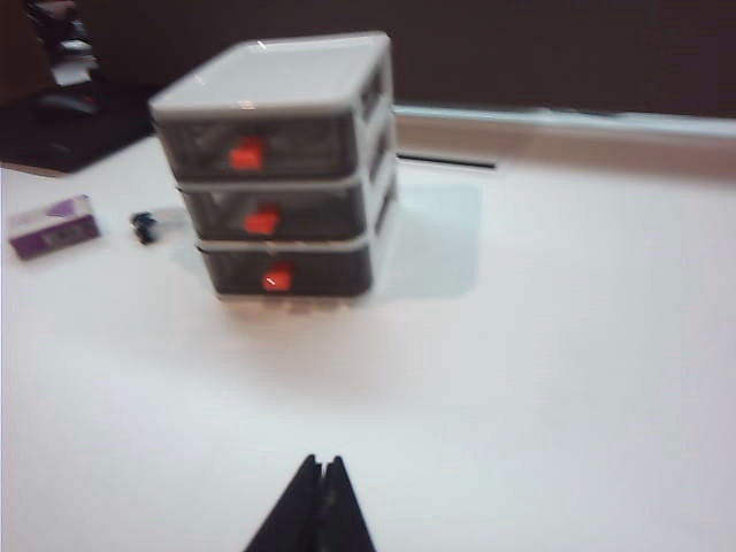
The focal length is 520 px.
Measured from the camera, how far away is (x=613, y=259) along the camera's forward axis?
16.03 inches

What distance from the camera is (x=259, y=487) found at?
27.3 centimetres

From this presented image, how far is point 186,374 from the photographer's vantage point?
34.9 centimetres

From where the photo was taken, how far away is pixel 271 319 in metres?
0.388

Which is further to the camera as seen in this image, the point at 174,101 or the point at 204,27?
the point at 204,27

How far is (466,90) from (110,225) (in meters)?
0.437

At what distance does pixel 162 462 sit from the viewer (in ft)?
0.959

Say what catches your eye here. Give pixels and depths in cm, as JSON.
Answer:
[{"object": "drawer", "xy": [277, 173], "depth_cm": 33.8}]

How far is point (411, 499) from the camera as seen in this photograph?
26.0 cm

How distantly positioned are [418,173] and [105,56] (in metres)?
0.686

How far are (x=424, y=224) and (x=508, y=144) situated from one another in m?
0.198

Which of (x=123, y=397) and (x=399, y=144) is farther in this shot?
(x=399, y=144)

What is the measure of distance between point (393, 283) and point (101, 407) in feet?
0.710

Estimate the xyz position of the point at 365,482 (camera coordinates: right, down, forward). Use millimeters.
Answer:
(-5, 107, 270)

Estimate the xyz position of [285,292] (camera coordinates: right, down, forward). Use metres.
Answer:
(-0.070, 0.014, 0.409)

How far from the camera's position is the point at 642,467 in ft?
0.858

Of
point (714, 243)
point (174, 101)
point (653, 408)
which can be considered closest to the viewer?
point (653, 408)

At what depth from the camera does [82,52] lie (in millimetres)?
1318
